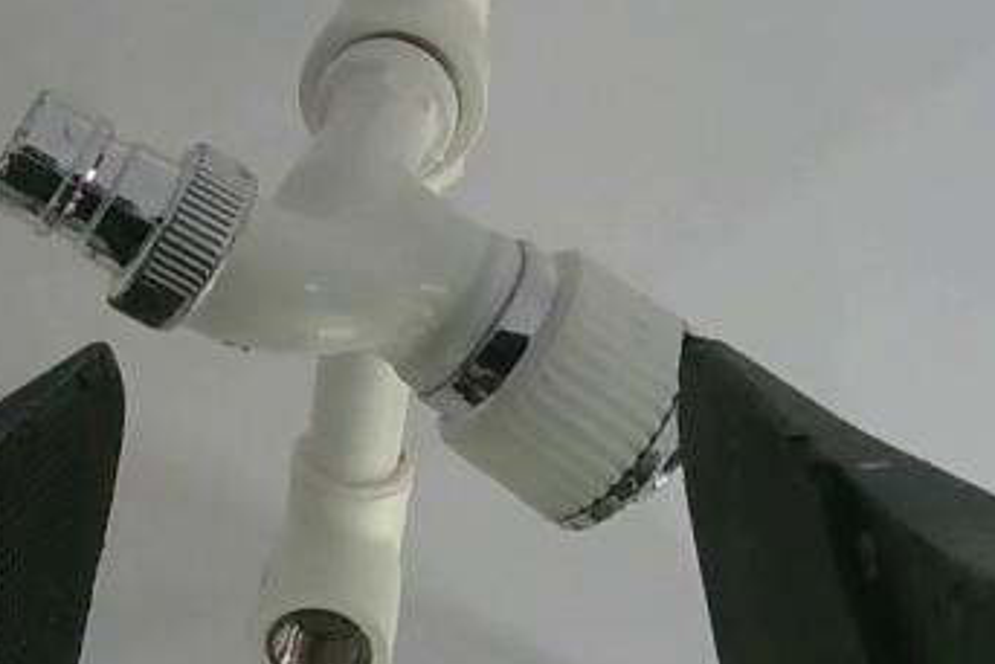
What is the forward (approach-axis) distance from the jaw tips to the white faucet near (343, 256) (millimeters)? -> 14mm
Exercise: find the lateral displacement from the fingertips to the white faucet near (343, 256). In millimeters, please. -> 7mm left
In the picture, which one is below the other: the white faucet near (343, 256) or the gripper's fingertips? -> the gripper's fingertips
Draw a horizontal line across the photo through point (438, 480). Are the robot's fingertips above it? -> yes
